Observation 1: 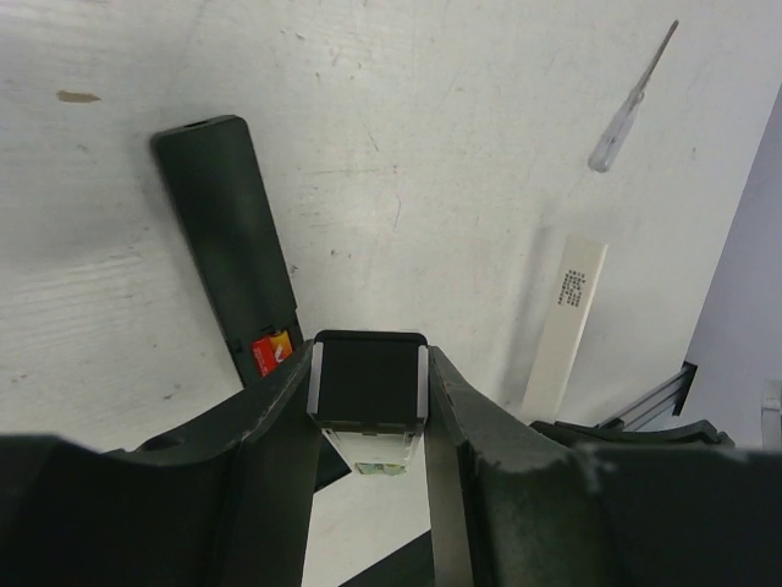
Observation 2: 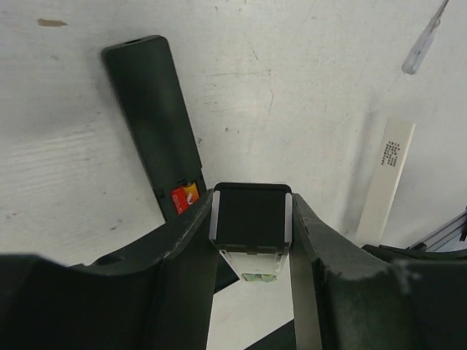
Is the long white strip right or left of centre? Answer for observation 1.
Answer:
right
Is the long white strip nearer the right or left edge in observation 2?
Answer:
right
